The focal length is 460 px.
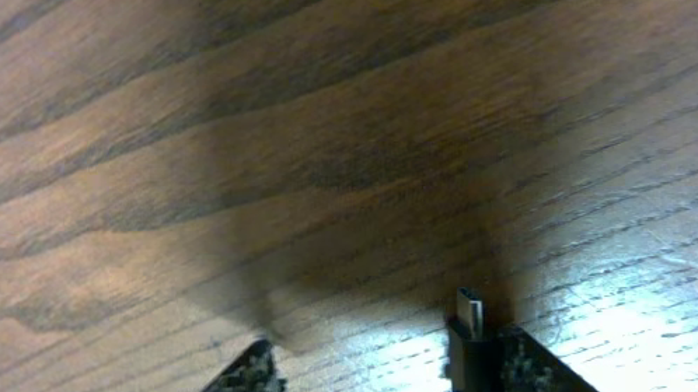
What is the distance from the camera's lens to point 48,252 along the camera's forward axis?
0.367ft

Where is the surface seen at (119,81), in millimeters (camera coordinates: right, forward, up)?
(-45, 94, 23)

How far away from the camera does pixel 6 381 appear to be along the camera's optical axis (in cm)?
13.0

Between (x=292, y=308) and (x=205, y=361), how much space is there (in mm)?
30

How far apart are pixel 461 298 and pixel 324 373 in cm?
3.9

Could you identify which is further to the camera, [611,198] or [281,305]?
[281,305]

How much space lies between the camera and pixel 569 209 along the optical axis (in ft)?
0.267

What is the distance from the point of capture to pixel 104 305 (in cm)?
11.3

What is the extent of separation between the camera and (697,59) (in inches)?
2.74

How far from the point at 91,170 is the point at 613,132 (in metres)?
0.104

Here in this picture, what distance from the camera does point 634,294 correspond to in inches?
3.28

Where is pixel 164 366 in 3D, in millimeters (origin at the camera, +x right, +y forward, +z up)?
(-46, 115, -43)

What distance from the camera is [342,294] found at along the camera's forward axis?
0.097 meters

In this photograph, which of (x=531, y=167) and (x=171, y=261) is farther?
(x=171, y=261)

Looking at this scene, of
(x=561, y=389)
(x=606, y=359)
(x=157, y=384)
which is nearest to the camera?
(x=561, y=389)

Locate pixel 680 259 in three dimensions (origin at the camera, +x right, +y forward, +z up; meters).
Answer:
(0.061, 0.079, -0.012)

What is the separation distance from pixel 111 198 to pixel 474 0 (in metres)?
0.085

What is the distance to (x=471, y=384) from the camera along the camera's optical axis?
8.4 centimetres

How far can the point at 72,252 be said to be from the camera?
110mm

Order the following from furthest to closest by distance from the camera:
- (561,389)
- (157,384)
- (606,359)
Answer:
(157,384) → (606,359) → (561,389)

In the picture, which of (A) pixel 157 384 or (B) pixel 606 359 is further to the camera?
(A) pixel 157 384

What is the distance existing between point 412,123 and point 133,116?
57mm

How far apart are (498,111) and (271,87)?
4.2cm
